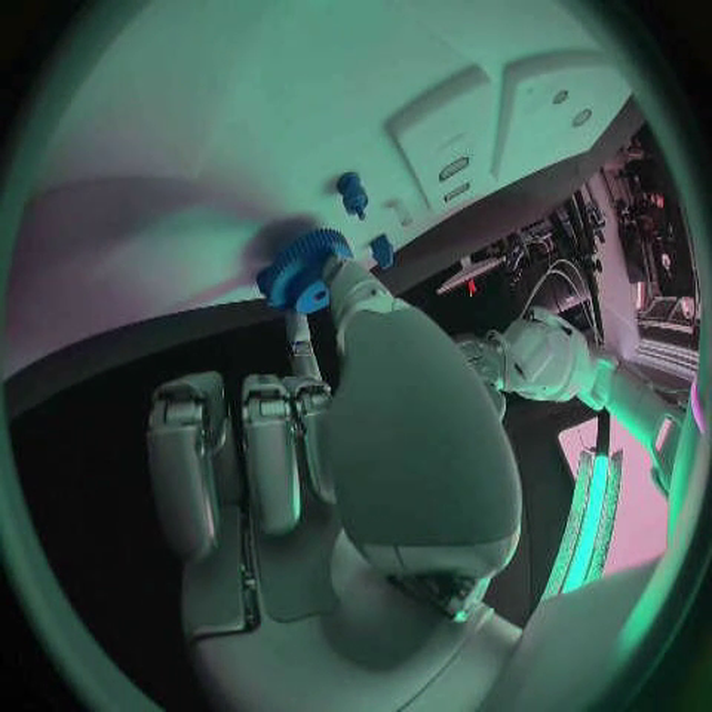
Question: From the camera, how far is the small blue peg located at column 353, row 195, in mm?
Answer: 95 mm

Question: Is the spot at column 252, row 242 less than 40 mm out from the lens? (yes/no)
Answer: no

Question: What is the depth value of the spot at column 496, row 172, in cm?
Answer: 12.1 cm

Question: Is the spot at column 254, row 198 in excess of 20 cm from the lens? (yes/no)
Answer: no

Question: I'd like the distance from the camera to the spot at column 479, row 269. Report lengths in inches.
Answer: 48.9 in

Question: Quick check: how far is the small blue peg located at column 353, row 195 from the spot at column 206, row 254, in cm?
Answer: 8.7 cm

